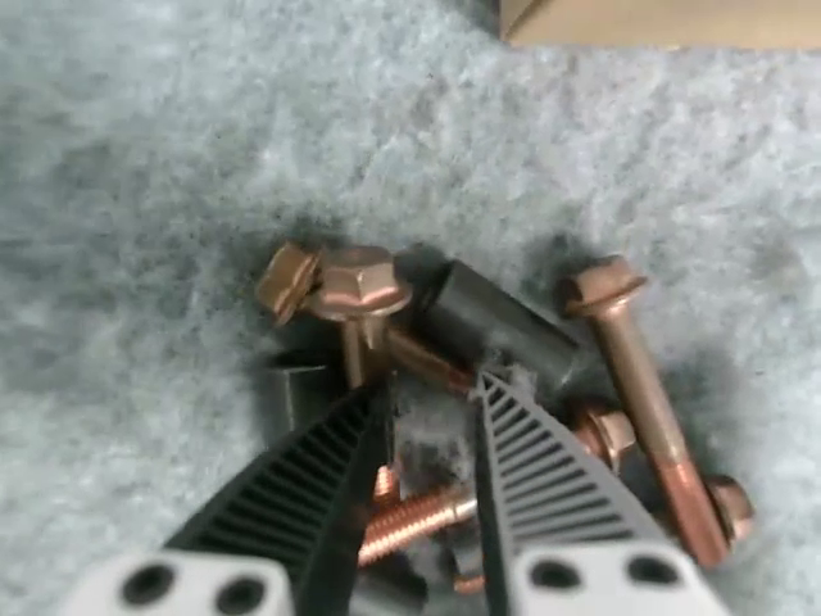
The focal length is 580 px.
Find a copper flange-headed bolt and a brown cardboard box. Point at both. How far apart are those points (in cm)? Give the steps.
Copper flange-headed bolt: at (603, 289), depth ≈ 12.4 cm
Brown cardboard box: at (788, 25), depth ≈ 11.3 cm
Gap across the image ≈ 6.1 cm
Depth gap = 12.4 − 11.3 = 1.1 cm
Distance = √(gap across the image² + depth gap²) = √(6.1² + 1.1²) = 6.2 cm
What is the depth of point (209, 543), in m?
0.085
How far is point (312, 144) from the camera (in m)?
0.123
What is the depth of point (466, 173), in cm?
12.7
